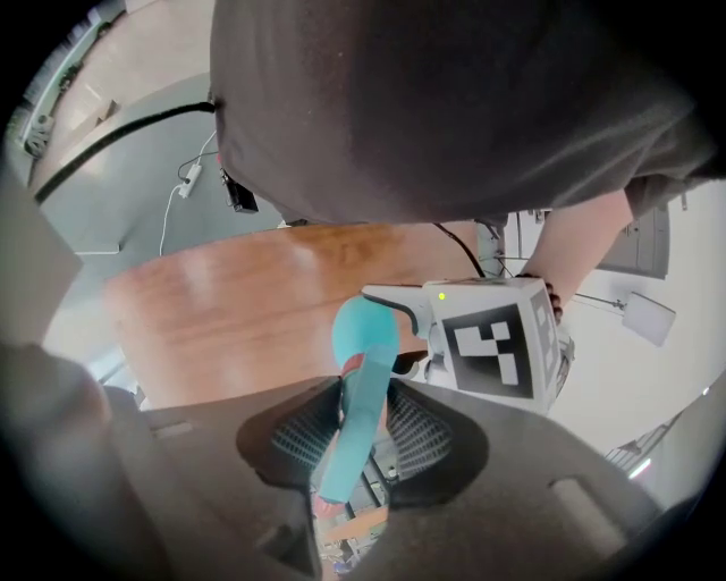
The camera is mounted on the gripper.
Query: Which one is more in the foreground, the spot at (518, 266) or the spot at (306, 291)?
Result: spot at (306, 291)
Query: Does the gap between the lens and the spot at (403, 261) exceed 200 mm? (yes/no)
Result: yes
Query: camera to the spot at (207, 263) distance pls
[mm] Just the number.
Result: 244
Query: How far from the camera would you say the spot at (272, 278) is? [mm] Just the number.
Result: 297
